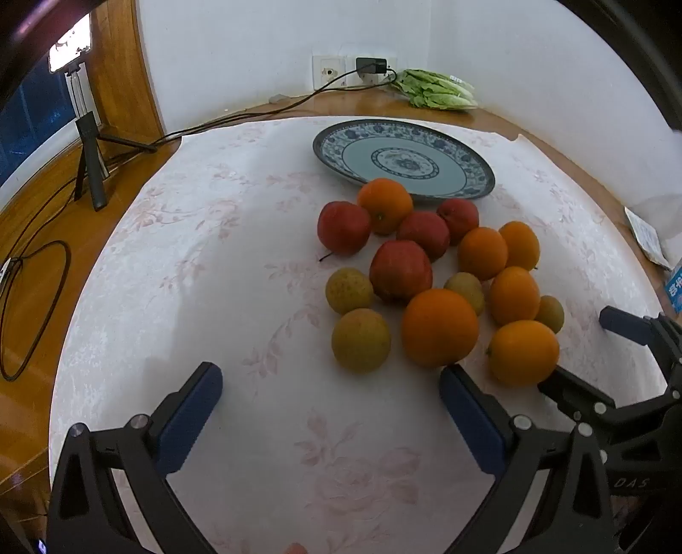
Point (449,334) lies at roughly 9.4 cm from the camera.
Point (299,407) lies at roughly 10.4 cm from the camera.
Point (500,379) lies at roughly 9.7 cm from the camera.
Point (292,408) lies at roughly 10.4 cm from the camera.
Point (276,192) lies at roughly 19.6 cm from the camera.
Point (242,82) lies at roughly 36.3 cm from the camera.
